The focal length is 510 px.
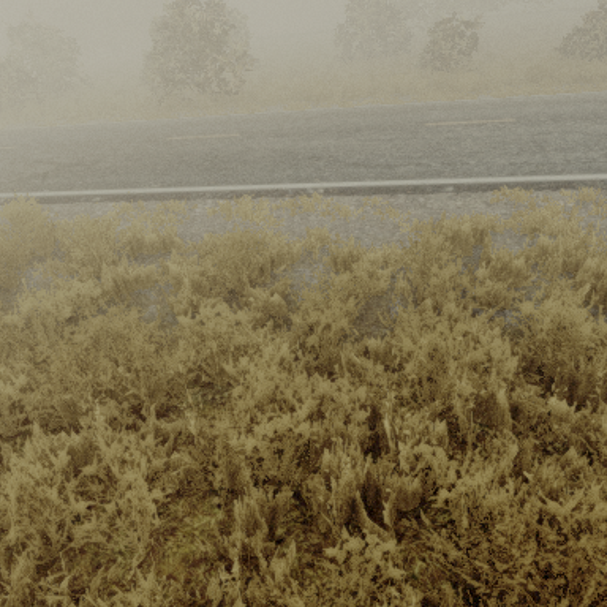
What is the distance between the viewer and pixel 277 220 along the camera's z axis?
7421 millimetres

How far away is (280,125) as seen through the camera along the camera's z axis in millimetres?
12169

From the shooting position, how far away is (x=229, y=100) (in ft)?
58.4

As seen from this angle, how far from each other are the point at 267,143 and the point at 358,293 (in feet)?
20.7

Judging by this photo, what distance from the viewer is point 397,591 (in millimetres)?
2899

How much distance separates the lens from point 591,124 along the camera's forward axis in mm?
10372

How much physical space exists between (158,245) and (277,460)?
155 inches

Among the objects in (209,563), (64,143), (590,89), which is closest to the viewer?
(209,563)

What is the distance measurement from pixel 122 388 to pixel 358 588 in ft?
7.74

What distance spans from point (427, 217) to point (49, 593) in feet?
20.4

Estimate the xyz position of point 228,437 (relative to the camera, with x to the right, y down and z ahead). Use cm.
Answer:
(-51, 87, 335)

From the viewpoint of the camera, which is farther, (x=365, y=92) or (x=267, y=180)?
(x=365, y=92)

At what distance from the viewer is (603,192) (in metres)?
7.75

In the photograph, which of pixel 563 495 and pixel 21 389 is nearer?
pixel 563 495

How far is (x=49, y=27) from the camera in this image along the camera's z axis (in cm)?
2131

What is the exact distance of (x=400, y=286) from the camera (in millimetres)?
5532

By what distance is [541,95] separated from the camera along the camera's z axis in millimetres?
14039

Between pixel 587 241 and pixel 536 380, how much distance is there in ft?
6.80

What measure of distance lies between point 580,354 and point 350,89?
1427cm

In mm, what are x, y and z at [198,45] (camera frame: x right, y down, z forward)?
(-3780, -9225, 17202)

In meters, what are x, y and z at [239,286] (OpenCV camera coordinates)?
(-0.73, -0.19, 5.54)

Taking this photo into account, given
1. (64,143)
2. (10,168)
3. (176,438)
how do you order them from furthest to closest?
(64,143), (10,168), (176,438)
